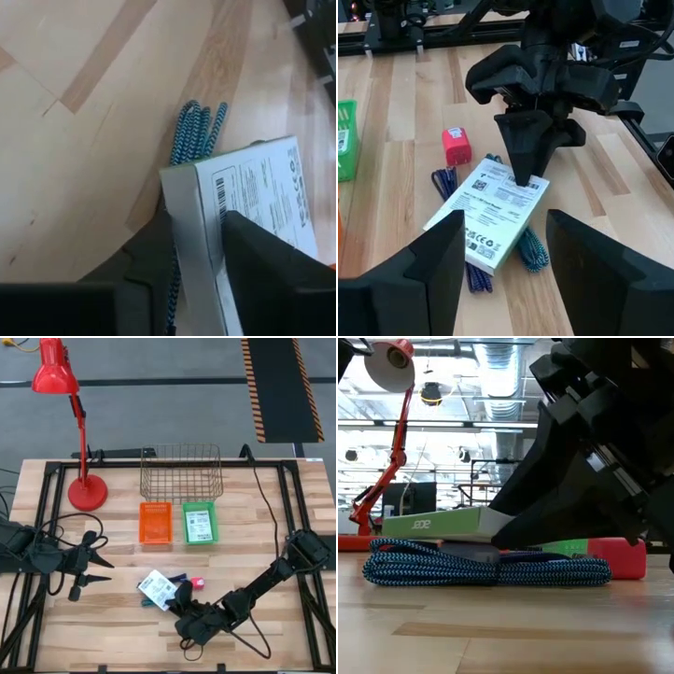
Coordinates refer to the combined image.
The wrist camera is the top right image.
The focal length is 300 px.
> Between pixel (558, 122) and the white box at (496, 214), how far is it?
12.8 cm
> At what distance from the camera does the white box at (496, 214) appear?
30.1 cm
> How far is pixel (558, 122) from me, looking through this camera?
34.9 cm
